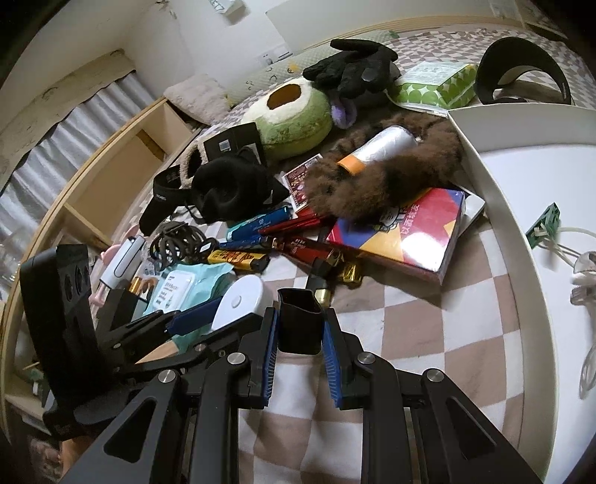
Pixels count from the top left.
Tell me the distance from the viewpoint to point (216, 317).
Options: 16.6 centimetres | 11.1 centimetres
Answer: 16.6 centimetres
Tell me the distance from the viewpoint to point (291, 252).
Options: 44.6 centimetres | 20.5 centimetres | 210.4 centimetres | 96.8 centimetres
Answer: 20.5 centimetres
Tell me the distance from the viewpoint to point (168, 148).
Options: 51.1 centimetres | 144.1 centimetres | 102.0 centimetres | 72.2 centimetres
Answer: 102.0 centimetres
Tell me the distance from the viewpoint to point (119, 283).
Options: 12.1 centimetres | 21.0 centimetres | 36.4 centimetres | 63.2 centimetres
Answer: 36.4 centimetres
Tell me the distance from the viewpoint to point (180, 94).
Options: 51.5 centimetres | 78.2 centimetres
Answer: 78.2 centimetres
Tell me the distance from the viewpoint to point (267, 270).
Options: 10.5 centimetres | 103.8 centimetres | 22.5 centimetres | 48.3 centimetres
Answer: 22.5 centimetres
